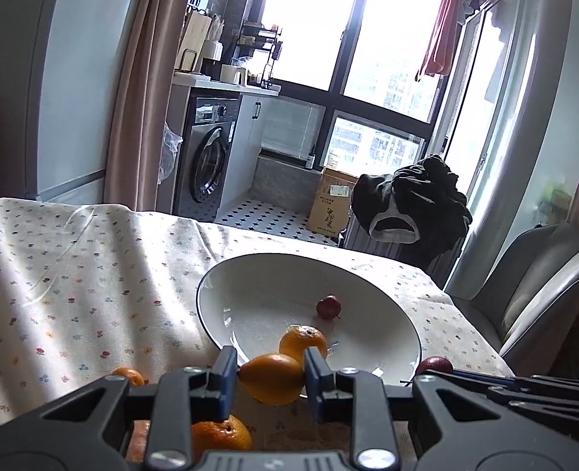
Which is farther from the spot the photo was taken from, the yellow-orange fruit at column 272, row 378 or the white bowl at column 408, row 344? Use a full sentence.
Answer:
In terms of distance to the camera, between the yellow-orange fruit at column 272, row 378 and the white bowl at column 408, row 344 the larger belongs to the white bowl.
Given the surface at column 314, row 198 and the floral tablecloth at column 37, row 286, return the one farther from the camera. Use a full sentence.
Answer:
Between the surface at column 314, row 198 and the floral tablecloth at column 37, row 286, the object deeper in the scene is the surface at column 314, row 198.
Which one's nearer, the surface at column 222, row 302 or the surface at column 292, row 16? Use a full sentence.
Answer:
Out of the surface at column 222, row 302 and the surface at column 292, row 16, closest to the camera is the surface at column 222, row 302.
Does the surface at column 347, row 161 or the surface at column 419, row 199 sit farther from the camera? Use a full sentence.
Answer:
Depth comparison of the surface at column 347, row 161 and the surface at column 419, row 199: the farther is the surface at column 347, row 161.
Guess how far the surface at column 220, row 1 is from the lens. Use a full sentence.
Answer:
Relative to the camera, the surface at column 220, row 1 sits at a depth of 2.34 m.
